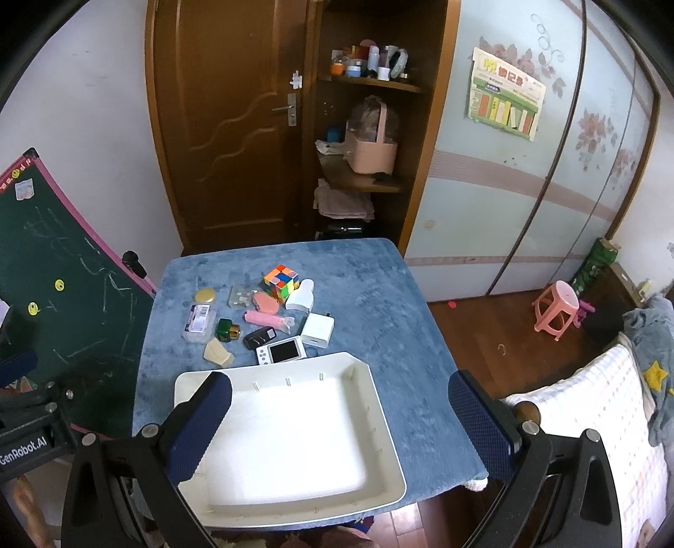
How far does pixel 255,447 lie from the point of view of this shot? 1.2 feet.
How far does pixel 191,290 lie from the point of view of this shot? 1.8 feet.
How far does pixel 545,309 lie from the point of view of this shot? 4.7 feet.
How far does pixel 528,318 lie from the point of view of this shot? 4.8 feet.
